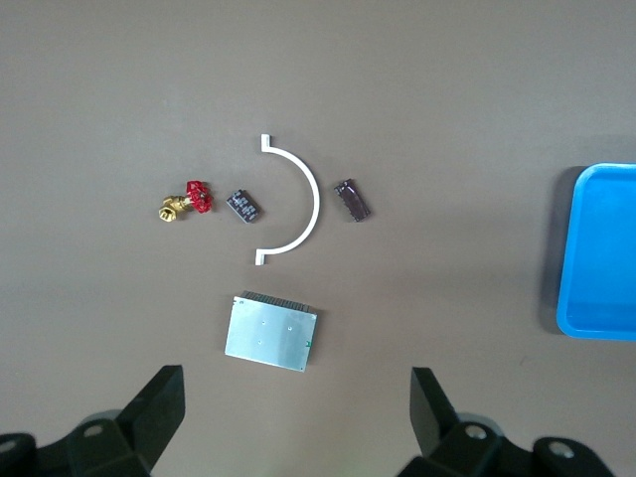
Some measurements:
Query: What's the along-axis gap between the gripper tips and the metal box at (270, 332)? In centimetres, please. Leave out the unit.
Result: 42.4
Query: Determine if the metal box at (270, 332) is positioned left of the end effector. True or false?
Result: true
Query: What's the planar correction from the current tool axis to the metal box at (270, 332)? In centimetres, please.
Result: 6.9 left, then 11.4 down
